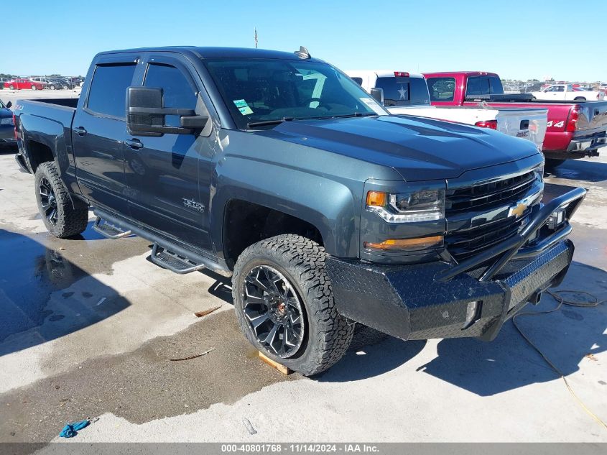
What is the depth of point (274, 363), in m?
3.250
